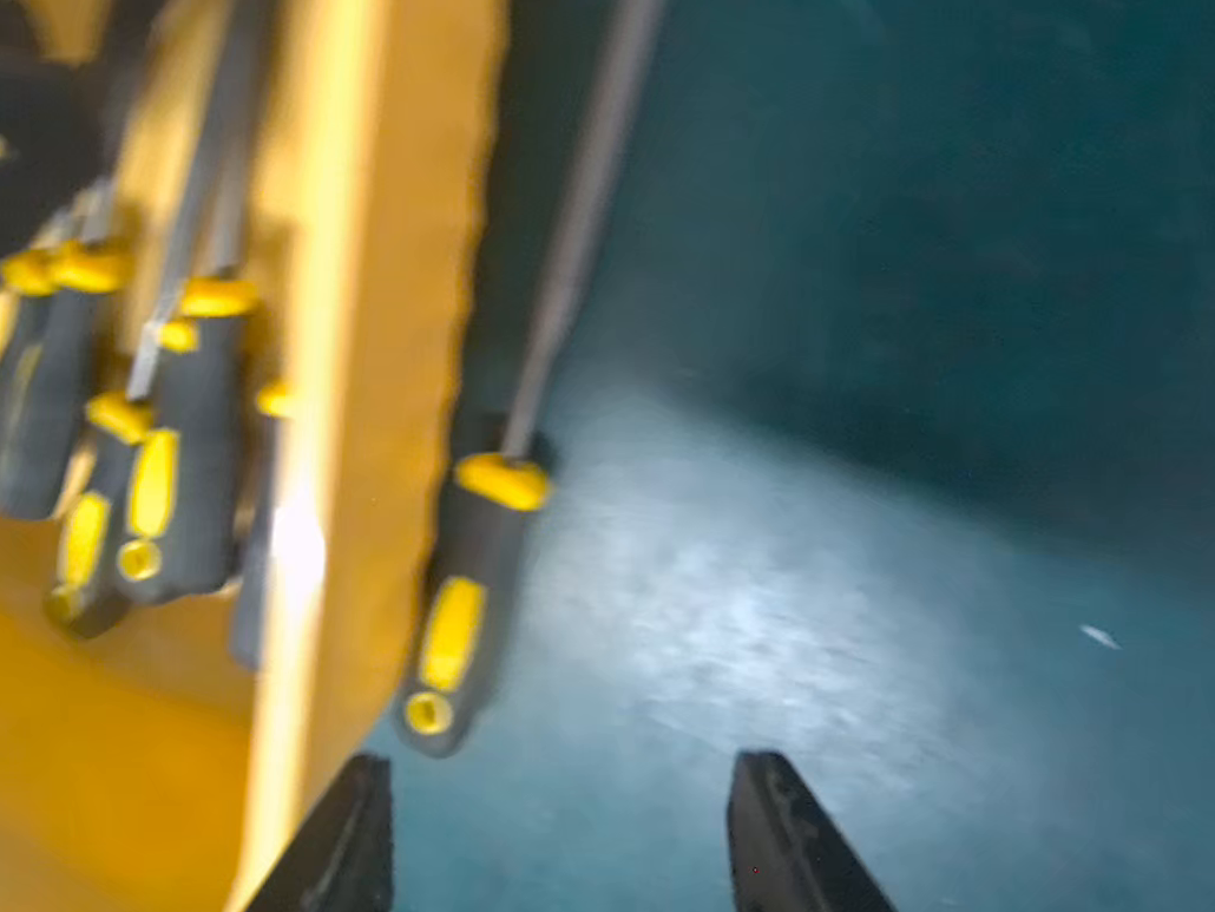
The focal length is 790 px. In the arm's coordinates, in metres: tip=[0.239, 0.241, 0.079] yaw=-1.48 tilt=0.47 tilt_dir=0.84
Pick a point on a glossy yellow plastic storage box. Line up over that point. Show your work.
Glossy yellow plastic storage box: at (45, 791)
Where the gripper would land: (639, 598)
Offset right in the picture ≈ -0.111 m
Offset up in the picture ≈ -0.038 m
Picture right, in the arm's axes = (cos(yaw), sin(yaw)) = (cos(-1.48), sin(-1.48)) = (0.091, -0.996)
Picture up, in the arm's axes = (-sin(yaw), cos(yaw)) = (0.996, 0.091)
Move = offset right × picture right + offset up × picture up = -0.111 × (0.091, -0.996) + (-0.038) × (0.996, 0.091) = (-0.048, 0.107) m
Target = tip + move = (0.239, 0.241) + (-0.048, 0.107) = (0.191, 0.348) m
Length of the move = √((-0.048)² + 0.107²) = 0.117 m
Lined up to begin with (within 0.02 m)? 0.117 ≥ 0.02, so no
